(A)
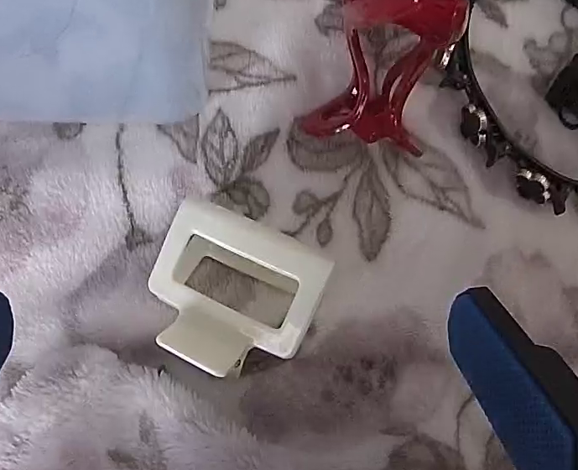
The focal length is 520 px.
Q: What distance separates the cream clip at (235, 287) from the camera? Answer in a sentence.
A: Its depth is about 16.2 centimetres.
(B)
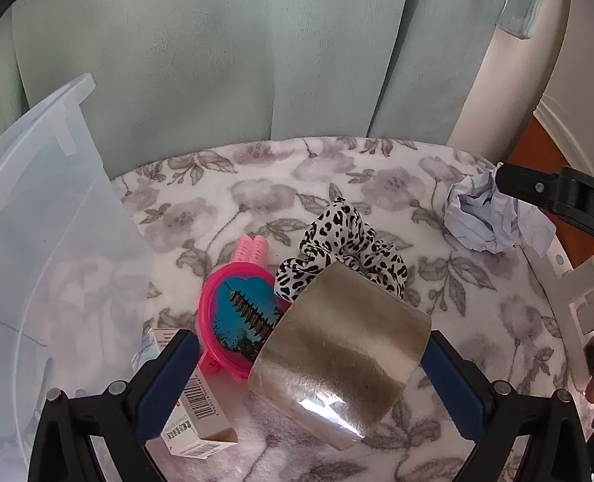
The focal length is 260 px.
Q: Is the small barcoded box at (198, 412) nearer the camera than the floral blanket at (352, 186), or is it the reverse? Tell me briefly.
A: Closer: the small barcoded box
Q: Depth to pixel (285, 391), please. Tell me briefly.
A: Estimated at 9.0 centimetres.
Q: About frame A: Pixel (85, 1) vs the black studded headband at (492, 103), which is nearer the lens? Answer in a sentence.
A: Pixel (85, 1) is the nearer one.
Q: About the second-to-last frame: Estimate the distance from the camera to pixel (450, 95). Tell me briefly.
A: Somewhere near 19.5 centimetres.
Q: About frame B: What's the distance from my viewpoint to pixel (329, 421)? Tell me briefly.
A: Roughly 8.2 centimetres.
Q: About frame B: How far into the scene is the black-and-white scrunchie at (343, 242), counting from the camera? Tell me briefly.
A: Depth: 15.5 centimetres.
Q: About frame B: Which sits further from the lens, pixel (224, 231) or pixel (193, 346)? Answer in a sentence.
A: Pixel (224, 231) lies farther out.
